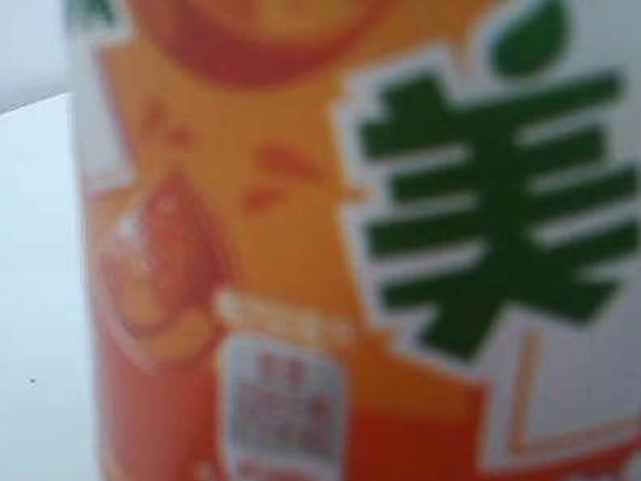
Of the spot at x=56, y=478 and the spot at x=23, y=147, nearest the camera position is the spot at x=56, y=478.
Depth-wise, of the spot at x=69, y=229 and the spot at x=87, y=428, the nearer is the spot at x=87, y=428.
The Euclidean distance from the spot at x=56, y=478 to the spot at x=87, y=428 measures 3 centimetres.
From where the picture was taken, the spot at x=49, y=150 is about 55 centimetres away.
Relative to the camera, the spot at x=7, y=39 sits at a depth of 67 centimetres.
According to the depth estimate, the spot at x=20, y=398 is 30 centimetres from the camera.
